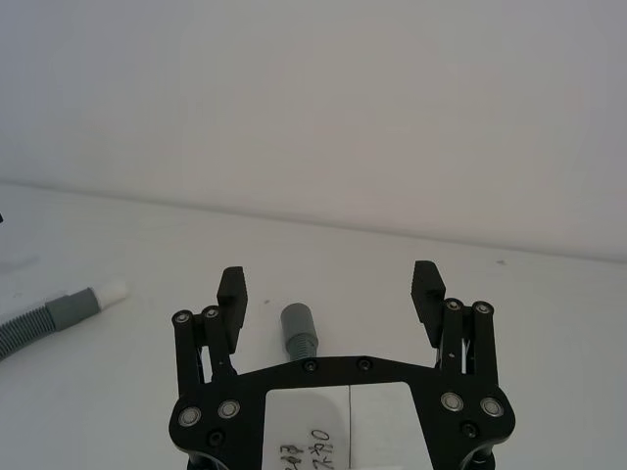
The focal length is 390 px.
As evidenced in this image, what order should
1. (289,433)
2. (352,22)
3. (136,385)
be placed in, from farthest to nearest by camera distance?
(352,22)
(136,385)
(289,433)

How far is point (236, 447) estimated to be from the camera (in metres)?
0.10

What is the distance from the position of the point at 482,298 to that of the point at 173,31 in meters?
0.42

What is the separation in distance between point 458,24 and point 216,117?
26.6cm

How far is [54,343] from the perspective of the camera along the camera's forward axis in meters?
0.32

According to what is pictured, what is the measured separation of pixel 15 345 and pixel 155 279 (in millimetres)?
122

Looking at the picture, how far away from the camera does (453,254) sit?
1.462 feet

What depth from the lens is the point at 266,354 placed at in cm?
31.9

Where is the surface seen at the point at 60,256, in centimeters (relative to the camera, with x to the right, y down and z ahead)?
(-27.6, 2.3, 41.2)

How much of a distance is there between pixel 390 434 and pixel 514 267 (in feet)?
1.27

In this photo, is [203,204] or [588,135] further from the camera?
[203,204]

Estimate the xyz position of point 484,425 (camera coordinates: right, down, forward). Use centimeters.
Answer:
(4.5, 5.1, 10.1)

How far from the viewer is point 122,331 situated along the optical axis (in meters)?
0.33

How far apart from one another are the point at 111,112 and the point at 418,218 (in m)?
0.39

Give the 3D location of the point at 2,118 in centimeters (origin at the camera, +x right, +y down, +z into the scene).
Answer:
(-39.7, -14.7, 48.4)

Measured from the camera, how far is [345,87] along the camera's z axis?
0.39 m

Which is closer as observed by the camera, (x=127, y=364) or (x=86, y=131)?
(x=127, y=364)

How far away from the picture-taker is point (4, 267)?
392 millimetres

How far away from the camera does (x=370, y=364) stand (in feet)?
0.39

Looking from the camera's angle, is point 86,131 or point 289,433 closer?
point 289,433

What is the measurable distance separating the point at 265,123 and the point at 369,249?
18.6 cm

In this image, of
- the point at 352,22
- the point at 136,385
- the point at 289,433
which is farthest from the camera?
the point at 352,22

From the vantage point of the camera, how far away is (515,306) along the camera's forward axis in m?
0.38
